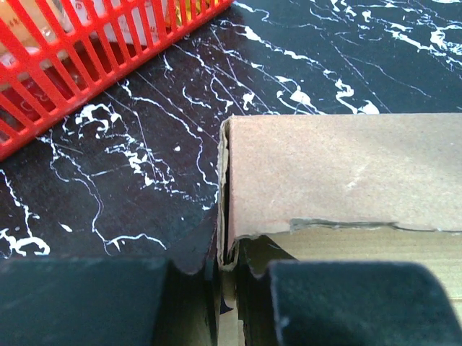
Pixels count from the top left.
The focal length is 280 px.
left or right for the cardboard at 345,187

Right, as far as I can tell.

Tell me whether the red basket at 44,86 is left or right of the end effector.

Left, that's it.

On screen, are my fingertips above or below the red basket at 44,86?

The fingertips appear below the red basket at 44,86 in the 2D image.

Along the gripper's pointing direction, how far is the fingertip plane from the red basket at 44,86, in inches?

Estimated 4.4 inches.

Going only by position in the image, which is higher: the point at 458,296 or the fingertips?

The fingertips are higher in the image.

